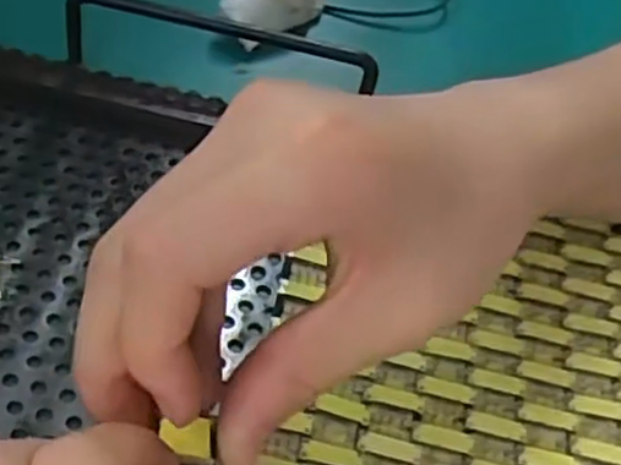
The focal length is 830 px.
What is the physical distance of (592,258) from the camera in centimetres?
33.6

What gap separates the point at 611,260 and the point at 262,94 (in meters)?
0.196

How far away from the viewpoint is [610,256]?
0.337 meters

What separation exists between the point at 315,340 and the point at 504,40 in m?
0.626

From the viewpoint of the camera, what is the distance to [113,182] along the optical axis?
0.337m

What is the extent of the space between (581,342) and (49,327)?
0.621 ft

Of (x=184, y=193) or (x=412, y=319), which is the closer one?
(x=184, y=193)

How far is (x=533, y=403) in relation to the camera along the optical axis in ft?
0.955

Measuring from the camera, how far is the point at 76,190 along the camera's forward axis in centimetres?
33.0

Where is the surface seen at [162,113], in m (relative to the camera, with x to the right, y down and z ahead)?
(-0.064, -0.051, 0.353)

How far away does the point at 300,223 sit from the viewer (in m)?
0.177

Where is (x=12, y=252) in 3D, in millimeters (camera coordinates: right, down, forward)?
(-113, 8, 308)

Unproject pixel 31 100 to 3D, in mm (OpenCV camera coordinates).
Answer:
(-121, -57, 351)

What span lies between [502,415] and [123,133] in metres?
0.187

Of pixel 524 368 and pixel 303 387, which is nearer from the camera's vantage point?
pixel 303 387

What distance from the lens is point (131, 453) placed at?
16.7 centimetres

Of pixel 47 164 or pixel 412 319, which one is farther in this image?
pixel 47 164

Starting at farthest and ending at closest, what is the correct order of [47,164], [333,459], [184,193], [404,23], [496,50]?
[496,50], [404,23], [47,164], [333,459], [184,193]

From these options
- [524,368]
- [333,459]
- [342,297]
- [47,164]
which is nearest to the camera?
[342,297]

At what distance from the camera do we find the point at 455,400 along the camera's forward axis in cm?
28.6

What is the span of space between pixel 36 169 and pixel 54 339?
0.080 metres

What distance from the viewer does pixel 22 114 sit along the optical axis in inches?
13.73
